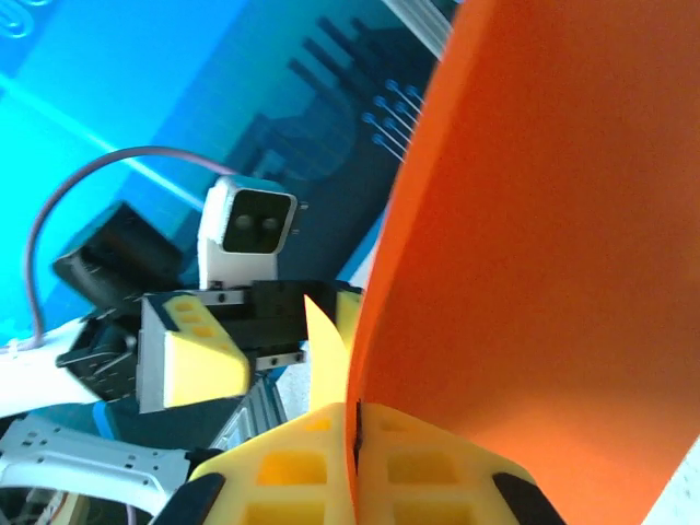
> If I'm looking through this camera, how far away is the surface at (41,270)?
(A) 1.07 m (B) 0.68 m (C) 0.43 m (D) 1.69 m
B
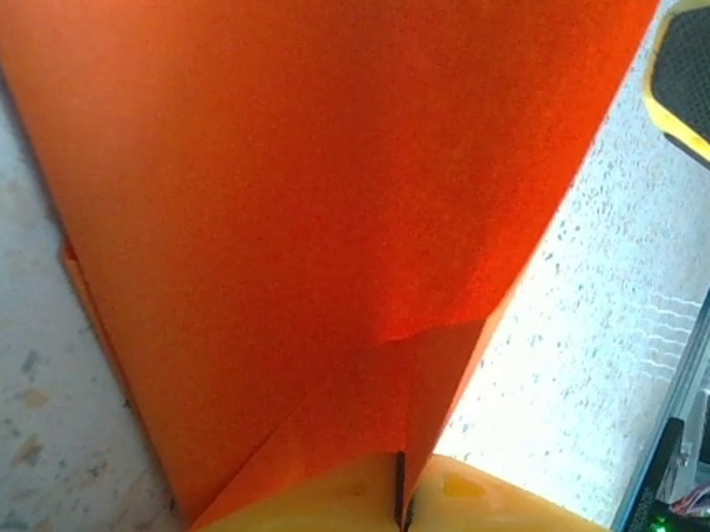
> If I'm looking through this camera, how far away is the surface at (493,529)?
(A) 0.15 m (B) 0.07 m
B
